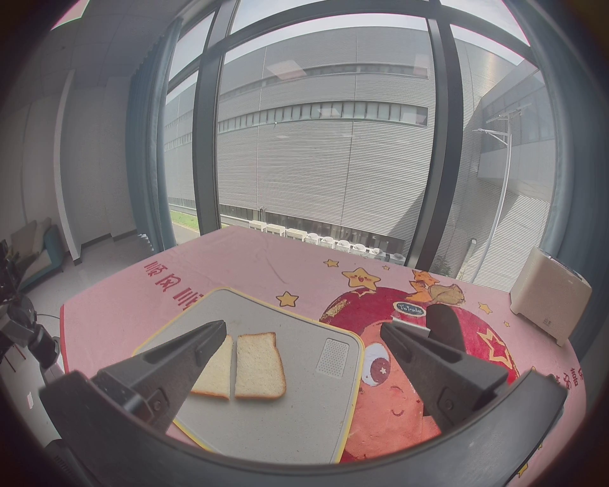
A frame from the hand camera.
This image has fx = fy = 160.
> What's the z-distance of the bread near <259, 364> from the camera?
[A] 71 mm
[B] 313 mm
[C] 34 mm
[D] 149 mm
D
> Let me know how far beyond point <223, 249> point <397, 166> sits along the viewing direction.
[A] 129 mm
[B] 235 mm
B
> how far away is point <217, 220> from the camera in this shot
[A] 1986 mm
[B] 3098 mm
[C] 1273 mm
C
